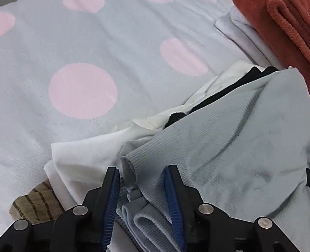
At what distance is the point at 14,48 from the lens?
19.8cm

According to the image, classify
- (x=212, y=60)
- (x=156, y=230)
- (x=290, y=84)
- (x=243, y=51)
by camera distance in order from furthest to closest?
(x=243, y=51) → (x=212, y=60) → (x=290, y=84) → (x=156, y=230)

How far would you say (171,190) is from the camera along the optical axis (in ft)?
0.315

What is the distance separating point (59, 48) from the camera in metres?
0.217

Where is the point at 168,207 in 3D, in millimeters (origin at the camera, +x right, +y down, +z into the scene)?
(8, 45, 106)

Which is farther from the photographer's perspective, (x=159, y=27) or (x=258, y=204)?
(x=159, y=27)

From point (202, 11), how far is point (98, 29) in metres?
0.230

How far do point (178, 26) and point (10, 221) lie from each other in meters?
0.349

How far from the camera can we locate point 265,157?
144 mm

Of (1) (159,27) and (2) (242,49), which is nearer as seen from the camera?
(1) (159,27)

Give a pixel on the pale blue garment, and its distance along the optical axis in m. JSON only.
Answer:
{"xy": [247, 134], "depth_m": 0.143}

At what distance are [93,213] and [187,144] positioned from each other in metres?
0.072

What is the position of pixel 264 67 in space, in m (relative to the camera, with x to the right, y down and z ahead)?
(0.204, -0.106, 0.320)

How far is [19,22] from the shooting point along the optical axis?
219mm

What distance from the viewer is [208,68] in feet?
0.908

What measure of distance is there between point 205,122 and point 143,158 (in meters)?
0.049

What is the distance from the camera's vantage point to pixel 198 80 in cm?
25.9

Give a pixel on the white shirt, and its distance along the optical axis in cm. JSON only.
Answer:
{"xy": [88, 157], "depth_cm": 12.3}

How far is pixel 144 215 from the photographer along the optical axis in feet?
0.337
